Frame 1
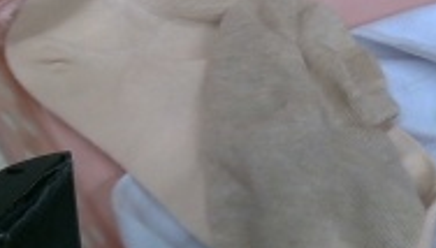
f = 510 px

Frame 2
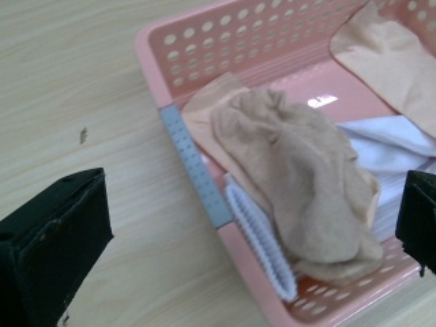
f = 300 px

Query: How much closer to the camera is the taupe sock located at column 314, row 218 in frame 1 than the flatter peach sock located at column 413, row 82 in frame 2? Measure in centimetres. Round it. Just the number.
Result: 13
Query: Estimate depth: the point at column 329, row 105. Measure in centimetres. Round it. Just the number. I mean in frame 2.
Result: 28
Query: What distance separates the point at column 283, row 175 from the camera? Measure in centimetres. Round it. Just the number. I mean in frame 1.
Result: 16
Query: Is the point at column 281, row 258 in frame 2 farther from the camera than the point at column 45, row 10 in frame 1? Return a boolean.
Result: false
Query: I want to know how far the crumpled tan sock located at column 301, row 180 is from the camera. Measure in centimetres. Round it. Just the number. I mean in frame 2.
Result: 20
